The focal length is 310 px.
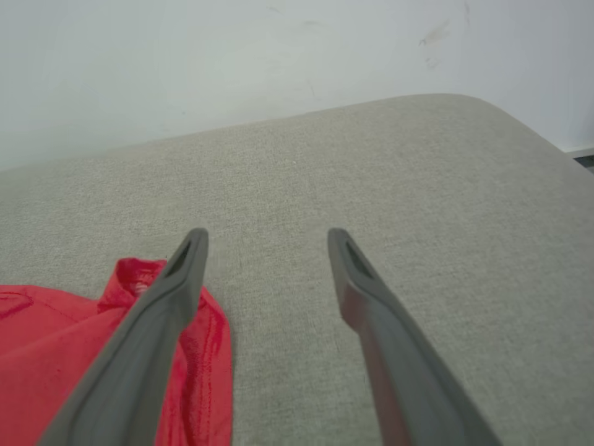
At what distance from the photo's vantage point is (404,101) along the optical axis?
0.40 m

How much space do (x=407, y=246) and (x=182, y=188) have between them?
8.06 inches

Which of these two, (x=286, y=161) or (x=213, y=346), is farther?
(x=286, y=161)

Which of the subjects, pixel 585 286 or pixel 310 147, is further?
pixel 310 147

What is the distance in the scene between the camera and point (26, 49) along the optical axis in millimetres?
408

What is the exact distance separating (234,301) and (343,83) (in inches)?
18.41

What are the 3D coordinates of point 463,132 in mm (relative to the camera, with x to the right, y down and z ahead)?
(169, -93, 325)

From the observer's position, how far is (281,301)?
19.5 centimetres

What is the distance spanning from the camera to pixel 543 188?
0.854 ft

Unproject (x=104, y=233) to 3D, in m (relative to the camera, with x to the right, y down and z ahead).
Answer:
(-0.167, 0.009, 0.246)

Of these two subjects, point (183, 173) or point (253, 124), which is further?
point (253, 124)

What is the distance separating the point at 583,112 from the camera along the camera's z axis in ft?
2.17

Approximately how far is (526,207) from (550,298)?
8.0 centimetres

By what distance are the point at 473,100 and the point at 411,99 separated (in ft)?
0.23

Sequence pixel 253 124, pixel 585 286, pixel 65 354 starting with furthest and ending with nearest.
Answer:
pixel 253 124 → pixel 585 286 → pixel 65 354

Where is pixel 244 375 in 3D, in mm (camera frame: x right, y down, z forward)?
(-29, 85, 167)

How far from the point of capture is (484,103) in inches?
15.06

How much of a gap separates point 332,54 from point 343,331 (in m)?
0.47

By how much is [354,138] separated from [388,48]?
284mm

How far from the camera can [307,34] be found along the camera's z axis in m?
0.47

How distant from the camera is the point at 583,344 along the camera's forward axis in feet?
0.58

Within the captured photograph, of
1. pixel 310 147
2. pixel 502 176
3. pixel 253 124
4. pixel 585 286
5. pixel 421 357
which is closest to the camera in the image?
pixel 421 357

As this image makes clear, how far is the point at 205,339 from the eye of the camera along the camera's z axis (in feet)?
0.57
